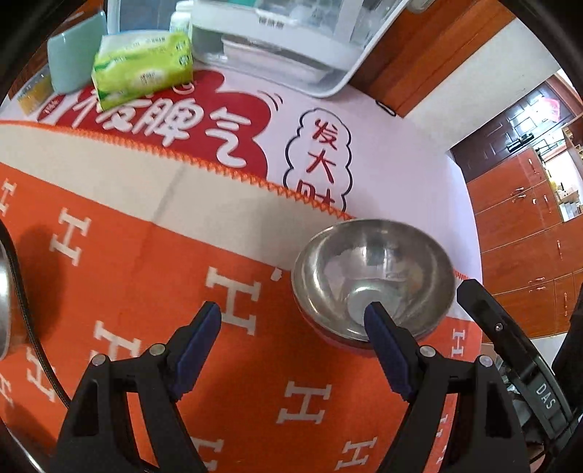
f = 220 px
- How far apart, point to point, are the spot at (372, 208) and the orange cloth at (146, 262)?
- 251 mm or so.
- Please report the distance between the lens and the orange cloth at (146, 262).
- It's 158 mm away.
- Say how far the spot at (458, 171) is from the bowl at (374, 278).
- It comes to 494 mm.
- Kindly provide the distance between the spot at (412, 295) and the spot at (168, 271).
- 188 mm or so.
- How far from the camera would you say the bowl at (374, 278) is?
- The camera is 164 mm from the bowl at (374, 278).
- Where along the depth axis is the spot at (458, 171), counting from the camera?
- Somewhere near 425 mm.
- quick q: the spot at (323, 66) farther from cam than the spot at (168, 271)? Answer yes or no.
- Yes.
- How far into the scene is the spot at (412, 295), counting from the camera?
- About 140 mm from the camera.
